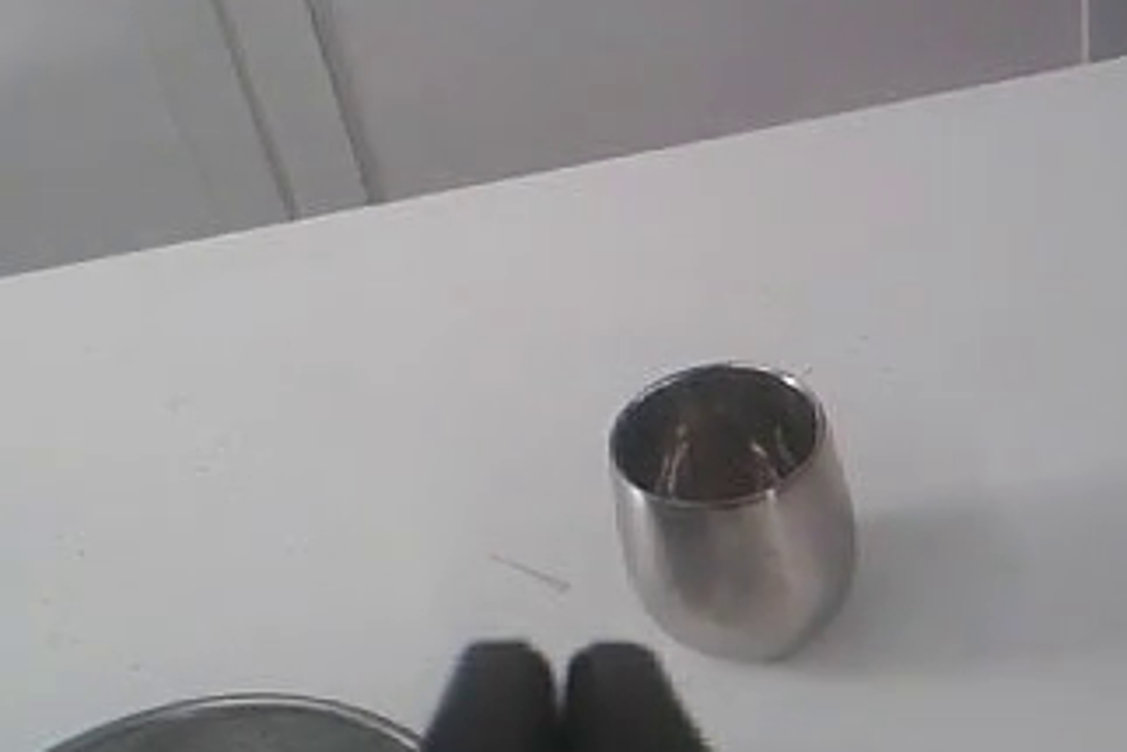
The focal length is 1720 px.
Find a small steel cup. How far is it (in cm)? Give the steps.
Location: (736, 529)
Edges: (697, 367), (770, 659)
Apparent span = sqrt((770 - 697)^2 + (659 - 367)^2) = 301 px
Actual span ≈ 9.5 cm
Depth = focal length * actual span / apparent span = 1720 * 9.5 / 301 = 54.3 cm
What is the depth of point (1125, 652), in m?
0.525
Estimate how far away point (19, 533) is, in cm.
69.5
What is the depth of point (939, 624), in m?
0.550
